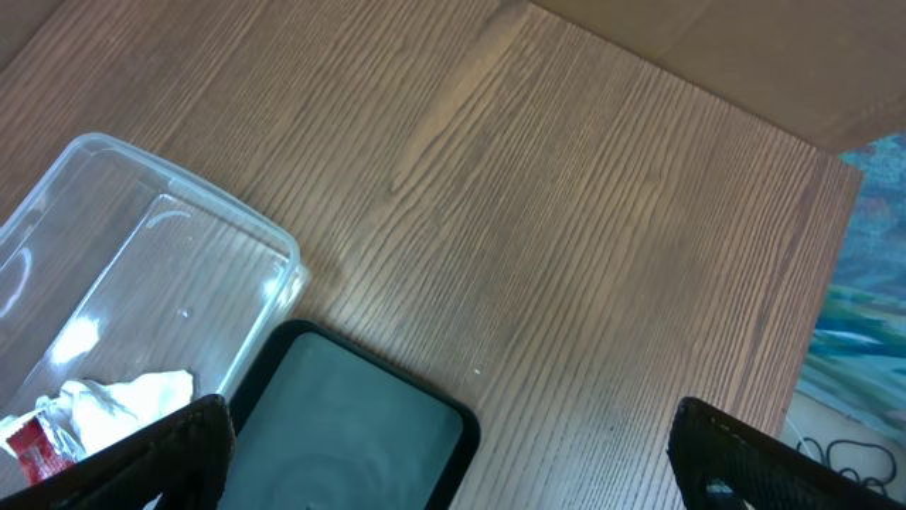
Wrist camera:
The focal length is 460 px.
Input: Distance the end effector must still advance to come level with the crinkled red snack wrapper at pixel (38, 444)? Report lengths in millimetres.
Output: ~192 mm
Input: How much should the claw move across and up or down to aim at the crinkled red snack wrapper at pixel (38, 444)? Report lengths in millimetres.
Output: Left by 327 mm and down by 217 mm
